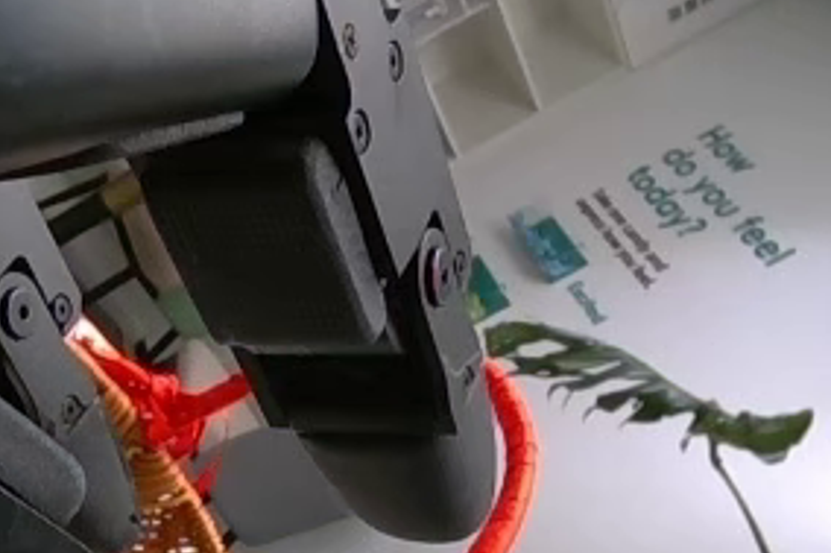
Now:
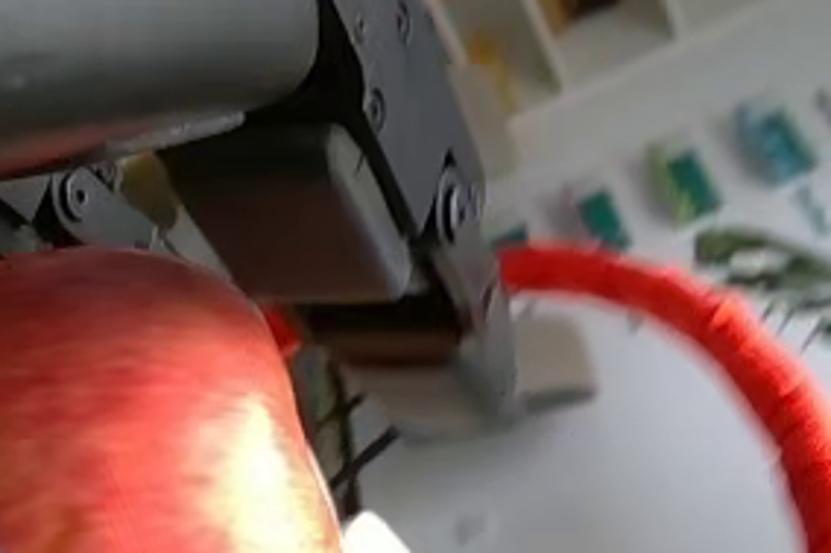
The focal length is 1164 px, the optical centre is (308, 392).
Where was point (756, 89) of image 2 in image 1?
[527, 199]
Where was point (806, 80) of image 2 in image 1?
[568, 189]
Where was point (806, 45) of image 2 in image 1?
[564, 159]
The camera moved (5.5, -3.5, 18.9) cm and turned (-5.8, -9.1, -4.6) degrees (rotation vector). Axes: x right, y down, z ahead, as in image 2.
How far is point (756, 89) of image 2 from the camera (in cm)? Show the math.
Same point in image 1: (527, 199)
Lens distortion: small
Without the rotation = (527, 199) rotated by (5.8, 9.1, 4.6) degrees = (754, 91)
Shift in x = 754 - 756 = -2 px, too small to triangulate
Estimated depth ≈ 348.6 cm
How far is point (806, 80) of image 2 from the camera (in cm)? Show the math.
Same point in image 1: (568, 189)
Lens distortion: small
Without the rotation = (568, 189) rotated by (5.8, 9.1, 4.6) degrees = (802, 82)
Shift in x = 802 - 806 = -4 px, too small to triangulate
Estimated depth ≈ 341.0 cm
